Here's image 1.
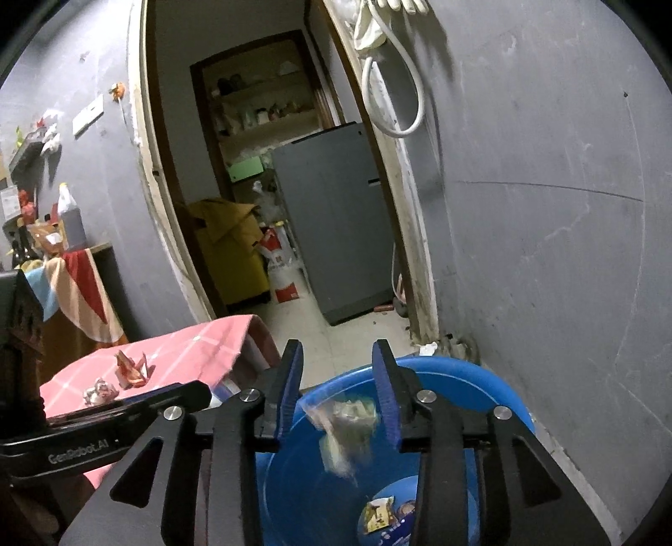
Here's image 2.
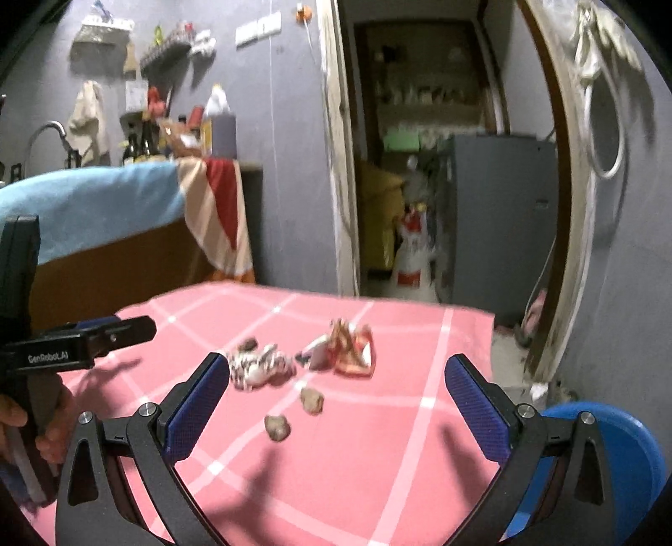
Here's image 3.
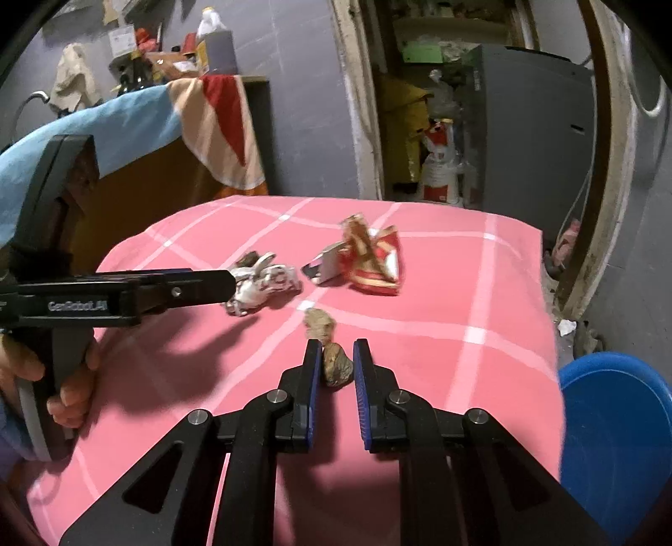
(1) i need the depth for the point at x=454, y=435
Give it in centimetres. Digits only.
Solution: 6.1
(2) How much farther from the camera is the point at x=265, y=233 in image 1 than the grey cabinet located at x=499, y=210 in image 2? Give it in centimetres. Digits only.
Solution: 79.6
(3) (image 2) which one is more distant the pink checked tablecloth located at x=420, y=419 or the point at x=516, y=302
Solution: point at x=516, y=302
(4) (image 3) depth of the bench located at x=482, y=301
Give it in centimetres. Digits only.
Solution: 12.3
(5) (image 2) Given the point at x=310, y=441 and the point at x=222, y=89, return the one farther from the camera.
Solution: point at x=222, y=89
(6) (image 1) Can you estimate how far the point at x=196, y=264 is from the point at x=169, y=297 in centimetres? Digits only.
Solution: 14.2
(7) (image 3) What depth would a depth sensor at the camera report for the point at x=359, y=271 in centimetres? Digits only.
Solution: 16.2
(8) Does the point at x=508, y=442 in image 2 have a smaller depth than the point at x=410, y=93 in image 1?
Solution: Yes.
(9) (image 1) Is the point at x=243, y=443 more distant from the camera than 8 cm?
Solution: No.
